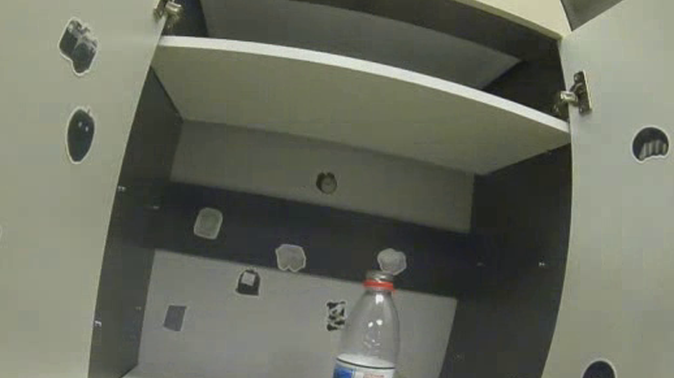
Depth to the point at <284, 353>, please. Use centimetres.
Somewhere near 58.5 cm.
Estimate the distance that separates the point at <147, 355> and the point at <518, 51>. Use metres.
roughly 0.780 m
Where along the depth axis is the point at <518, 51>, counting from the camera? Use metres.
0.562 m.
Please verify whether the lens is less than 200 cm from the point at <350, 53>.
yes
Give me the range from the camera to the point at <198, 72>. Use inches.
18.9 in from the camera.
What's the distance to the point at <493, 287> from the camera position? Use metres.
Looks like 0.565 m.
